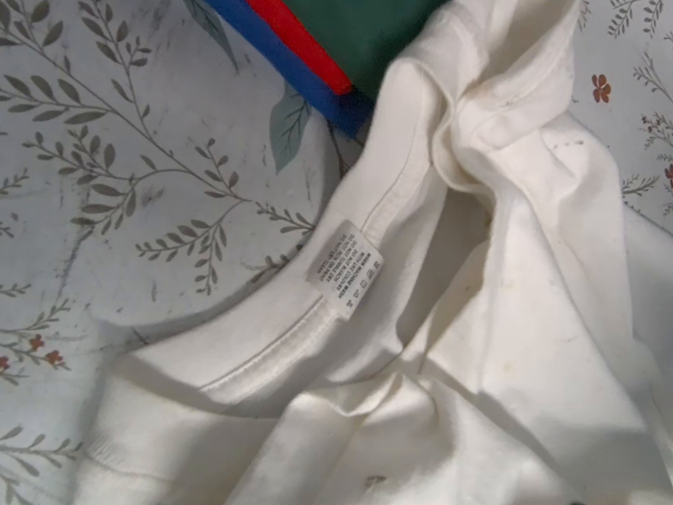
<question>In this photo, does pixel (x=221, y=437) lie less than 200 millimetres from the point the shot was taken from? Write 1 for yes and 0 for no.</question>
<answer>1</answer>
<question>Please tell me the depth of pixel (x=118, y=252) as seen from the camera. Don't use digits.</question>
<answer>One hundred sixty-four millimetres.</answer>
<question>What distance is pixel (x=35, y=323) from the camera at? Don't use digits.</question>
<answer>One hundred fifty-three millimetres.</answer>
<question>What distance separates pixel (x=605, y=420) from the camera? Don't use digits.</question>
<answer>Two hundred millimetres.</answer>
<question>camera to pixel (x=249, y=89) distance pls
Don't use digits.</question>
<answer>One hundred eighty-eight millimetres.</answer>
